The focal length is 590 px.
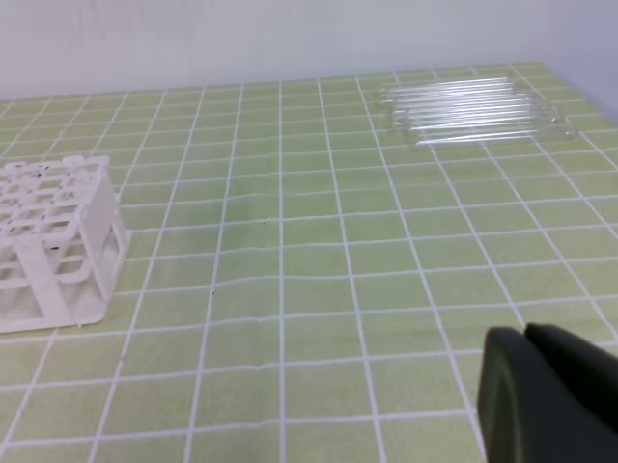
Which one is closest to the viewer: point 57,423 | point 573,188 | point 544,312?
point 57,423

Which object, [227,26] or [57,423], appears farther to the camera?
[227,26]

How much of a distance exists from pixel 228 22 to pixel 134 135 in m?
0.198

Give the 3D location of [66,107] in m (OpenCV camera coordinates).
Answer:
(-0.276, -0.167, 0.702)

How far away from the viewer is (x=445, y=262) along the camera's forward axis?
0.399m

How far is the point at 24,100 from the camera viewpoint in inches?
28.80

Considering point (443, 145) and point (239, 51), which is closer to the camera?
point (443, 145)

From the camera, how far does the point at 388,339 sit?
342mm

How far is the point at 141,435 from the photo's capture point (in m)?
0.295

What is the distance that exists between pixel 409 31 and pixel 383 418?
0.558m

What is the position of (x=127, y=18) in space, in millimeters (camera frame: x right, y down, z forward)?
(-203, -273, 704)

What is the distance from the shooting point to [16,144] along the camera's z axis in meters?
0.619

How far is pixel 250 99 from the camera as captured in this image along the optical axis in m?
0.686

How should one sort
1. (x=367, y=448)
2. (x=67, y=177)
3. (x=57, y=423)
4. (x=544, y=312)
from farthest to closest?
(x=67, y=177) → (x=544, y=312) → (x=57, y=423) → (x=367, y=448)

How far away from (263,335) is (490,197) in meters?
0.228

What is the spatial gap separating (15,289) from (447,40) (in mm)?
579

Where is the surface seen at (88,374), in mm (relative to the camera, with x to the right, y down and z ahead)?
(-119, 72, 333)

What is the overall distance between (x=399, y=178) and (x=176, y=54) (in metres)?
0.373

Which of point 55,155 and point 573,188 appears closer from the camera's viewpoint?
point 573,188

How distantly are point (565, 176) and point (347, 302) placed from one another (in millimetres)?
242

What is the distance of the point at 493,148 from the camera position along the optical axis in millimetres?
540

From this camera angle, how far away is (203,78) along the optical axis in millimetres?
743

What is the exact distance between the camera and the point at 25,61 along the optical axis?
2.384 ft
